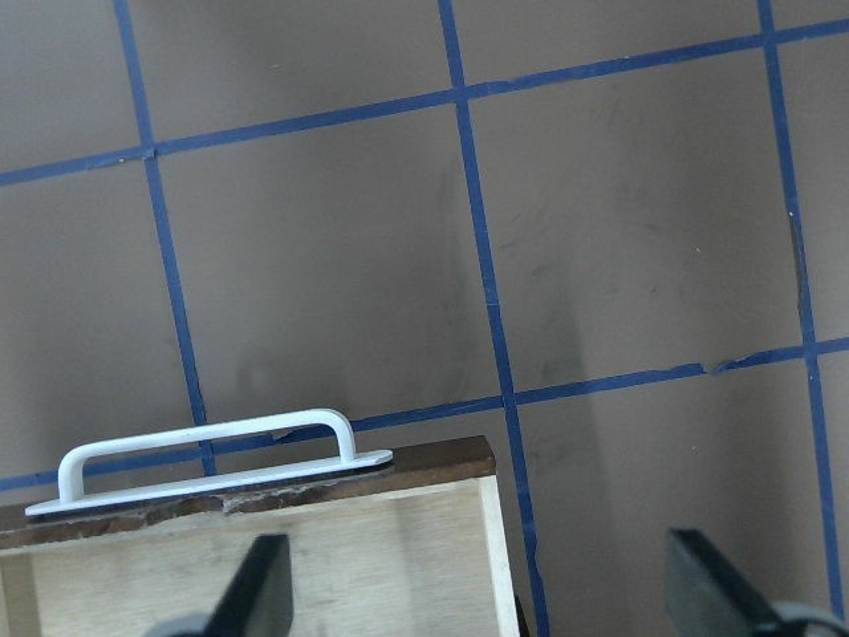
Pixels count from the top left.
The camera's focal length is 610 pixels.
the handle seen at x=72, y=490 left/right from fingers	213 mm to the left
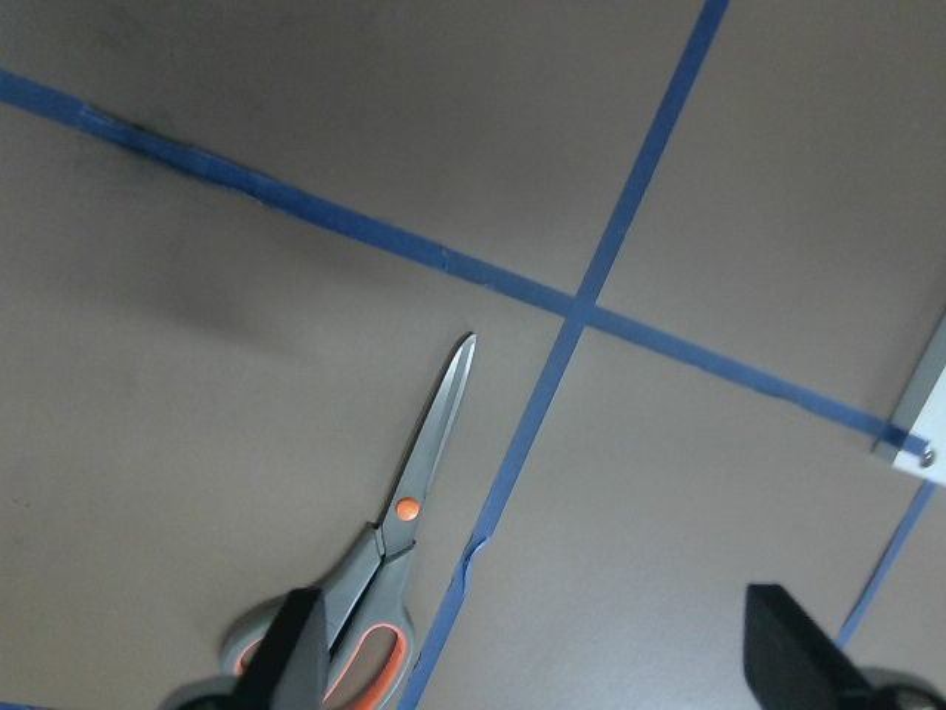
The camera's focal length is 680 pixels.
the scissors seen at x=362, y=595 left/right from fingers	64 mm to the left
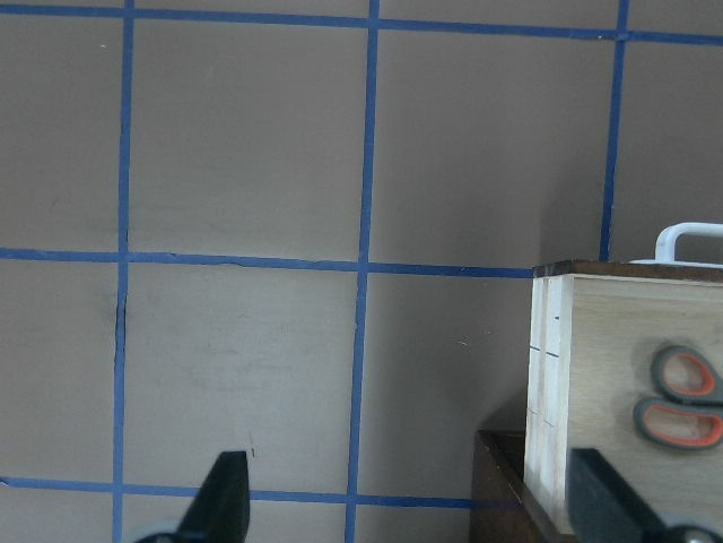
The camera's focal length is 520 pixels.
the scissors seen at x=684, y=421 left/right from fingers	238 mm to the right
